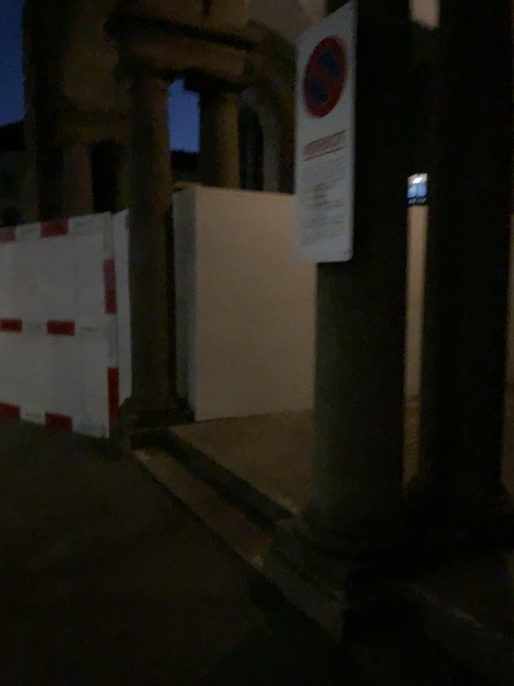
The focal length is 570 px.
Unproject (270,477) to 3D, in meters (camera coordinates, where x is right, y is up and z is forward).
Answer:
(0.10, -0.94, 3.79)

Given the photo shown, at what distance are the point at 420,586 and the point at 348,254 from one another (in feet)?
4.71

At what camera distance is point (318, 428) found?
2576 millimetres

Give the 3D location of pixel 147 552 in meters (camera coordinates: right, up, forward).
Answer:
(-0.60, -1.19, 3.13)

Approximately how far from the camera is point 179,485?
411 cm

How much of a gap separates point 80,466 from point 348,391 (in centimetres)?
291

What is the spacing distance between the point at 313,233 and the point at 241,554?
176 cm

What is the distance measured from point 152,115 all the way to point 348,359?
344 cm

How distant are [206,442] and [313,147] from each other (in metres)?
2.87

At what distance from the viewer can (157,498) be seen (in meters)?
3.88

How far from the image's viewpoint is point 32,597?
2.70 meters

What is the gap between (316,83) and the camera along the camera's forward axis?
7.99 feet

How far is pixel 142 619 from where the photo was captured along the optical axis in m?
2.52

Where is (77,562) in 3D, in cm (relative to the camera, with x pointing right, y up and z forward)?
(-95, -121, 304)

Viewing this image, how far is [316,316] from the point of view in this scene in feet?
8.37

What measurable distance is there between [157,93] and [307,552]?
13.3 feet

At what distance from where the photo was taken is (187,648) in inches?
90.7

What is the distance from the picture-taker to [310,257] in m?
2.50
